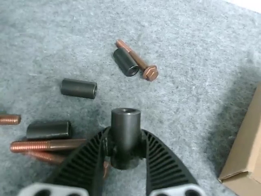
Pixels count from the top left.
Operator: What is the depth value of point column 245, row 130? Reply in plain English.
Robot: The camera is separated from point column 245, row 130 by 17.7 cm.
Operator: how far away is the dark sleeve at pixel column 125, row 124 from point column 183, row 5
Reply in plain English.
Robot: The vector from point column 183, row 5 to the dark sleeve at pixel column 125, row 124 has a length of 28.4 cm.
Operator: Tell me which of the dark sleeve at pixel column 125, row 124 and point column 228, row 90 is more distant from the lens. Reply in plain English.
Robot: Seen from the camera, of the dark sleeve at pixel column 125, row 124 and point column 228, row 90 the further one is point column 228, row 90.
